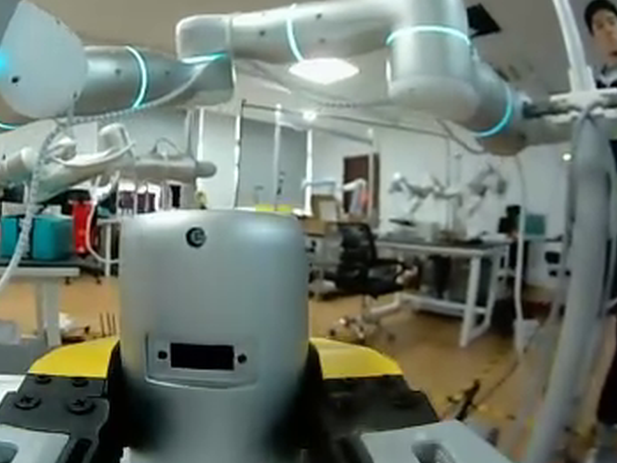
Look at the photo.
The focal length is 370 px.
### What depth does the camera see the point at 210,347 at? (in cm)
7.5 centimeters

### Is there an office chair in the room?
Yes, a black one.

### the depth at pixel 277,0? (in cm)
255.7 centimeters

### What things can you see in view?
Robot arms, a silver and yellow gripper, a black office chair, white tables, cables, a ceiling light and a person at the right edge.

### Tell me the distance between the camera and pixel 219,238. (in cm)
7.5 centimeters

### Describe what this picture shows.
A wide-angle wrist camera view of a robotics lab, with a silver gripper body up close, grey robot arms with glowing blue rings overhead, and workbenches behind.

